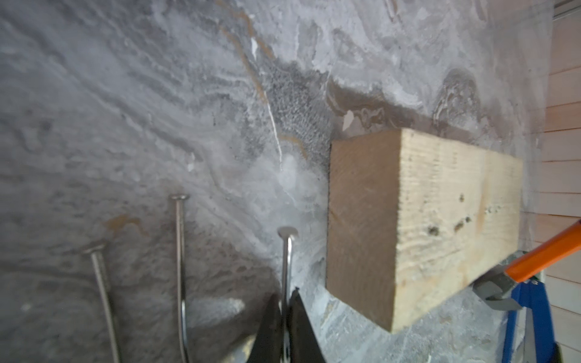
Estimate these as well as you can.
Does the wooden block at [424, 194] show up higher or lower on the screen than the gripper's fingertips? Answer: higher
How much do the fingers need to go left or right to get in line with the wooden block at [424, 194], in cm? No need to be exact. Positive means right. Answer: +6
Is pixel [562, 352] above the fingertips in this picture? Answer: no
